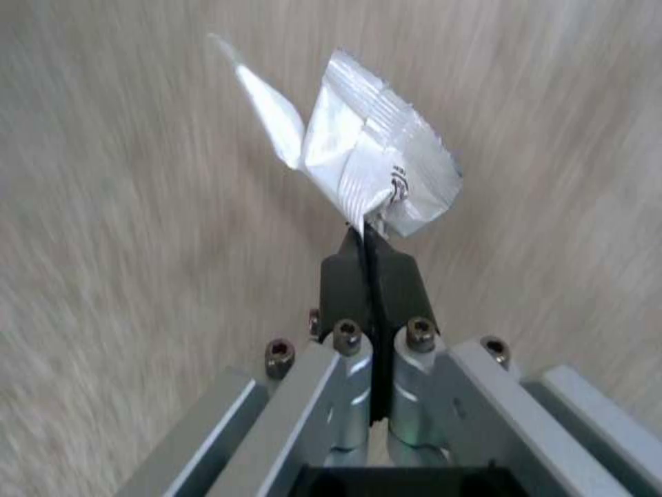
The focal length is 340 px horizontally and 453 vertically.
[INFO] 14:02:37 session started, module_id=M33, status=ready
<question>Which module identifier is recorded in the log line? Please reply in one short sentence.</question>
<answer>The recorded module identifier is M33.</answer>
<question>Now determine: the spot at <416, 73> or the spot at <306, 135>, which is farther from the camera?</question>
<answer>The spot at <416, 73>.</answer>
<question>For this image, determine the depth of the spot at <580, 49>.</question>
<answer>15.6 centimetres.</answer>
<question>Would you say the spot at <450, 93> is behind the crumpled silver wrapper at <372, 166>, depth-wise, from the camera's view? True or false?</question>
<answer>True.</answer>
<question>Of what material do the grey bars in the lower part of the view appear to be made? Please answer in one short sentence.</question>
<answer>The grey bars appear to be made of metal.</answer>
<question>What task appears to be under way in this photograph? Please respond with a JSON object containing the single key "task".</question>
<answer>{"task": "picking up a crumpled silver wrapper with a gripper"}</answer>
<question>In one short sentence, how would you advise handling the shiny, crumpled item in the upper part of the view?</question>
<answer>It should be held firmly but gently, as it is thin and could tear or slip.</answer>
